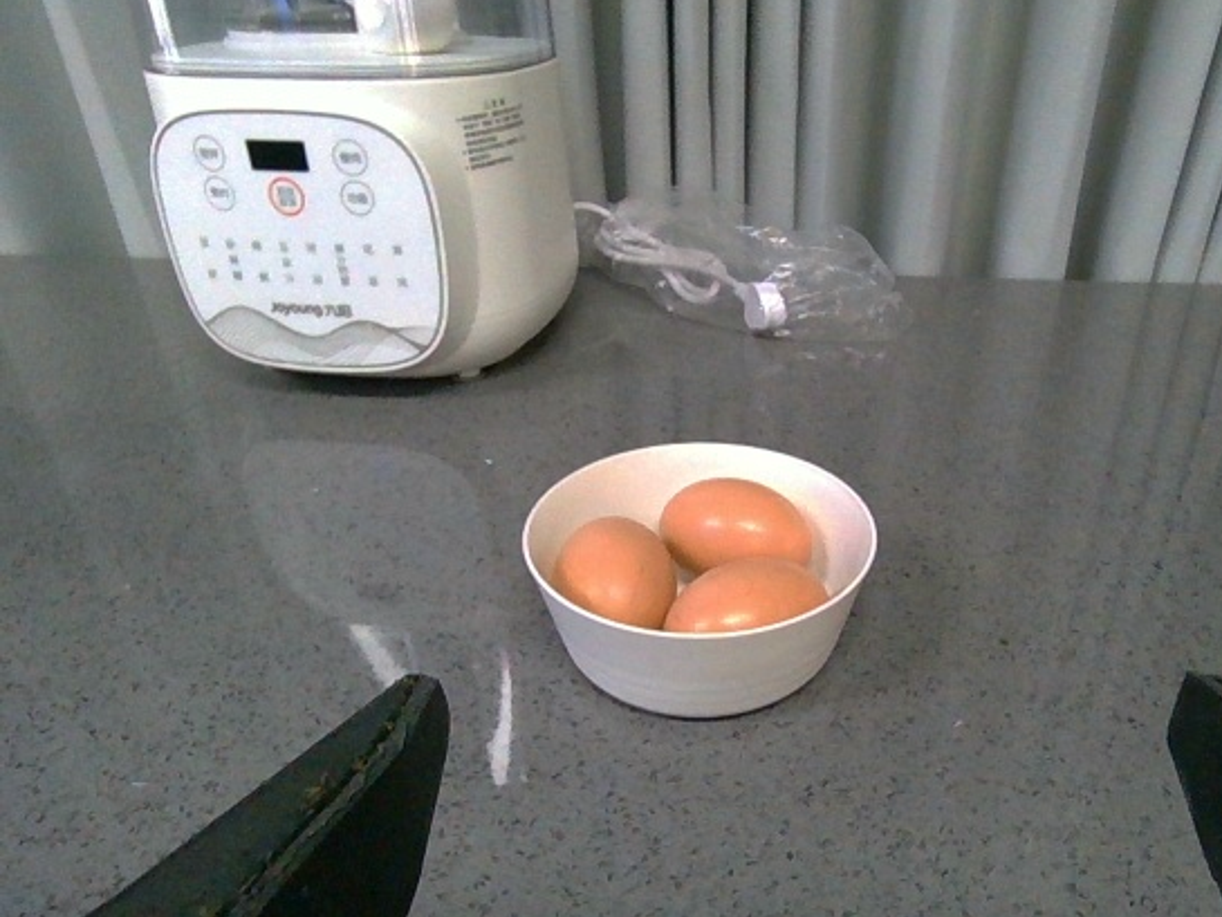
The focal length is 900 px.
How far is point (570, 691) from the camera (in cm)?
29.9
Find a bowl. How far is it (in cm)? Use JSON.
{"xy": [664, 673], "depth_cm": 26.9}
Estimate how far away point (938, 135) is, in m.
0.66
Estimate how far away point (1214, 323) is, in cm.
62.6
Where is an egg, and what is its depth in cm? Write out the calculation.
Location: (615, 572)
Endpoints: (563, 543), (673, 593)
Apparent size = sqrt((673 - 563)**2 + (593 - 543)**2) = 121 px
True size ~ 4.2 cm
Distance = focal length * true size / apparent size = 900 * 4.2 / 121 = 31.2 cm
